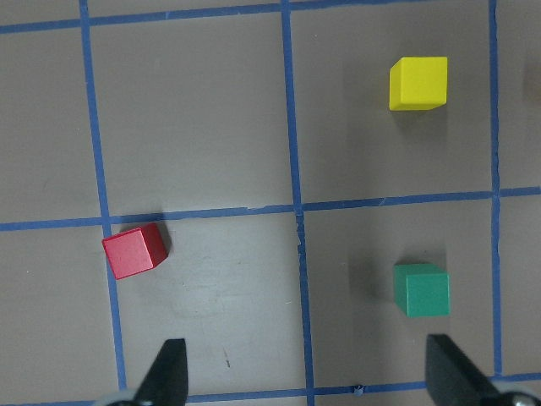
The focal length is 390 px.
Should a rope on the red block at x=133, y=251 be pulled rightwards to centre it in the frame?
yes

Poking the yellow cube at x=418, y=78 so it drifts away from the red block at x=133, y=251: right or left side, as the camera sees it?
left

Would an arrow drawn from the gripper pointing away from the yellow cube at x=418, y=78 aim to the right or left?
left

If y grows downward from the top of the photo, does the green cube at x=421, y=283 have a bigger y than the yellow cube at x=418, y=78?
yes

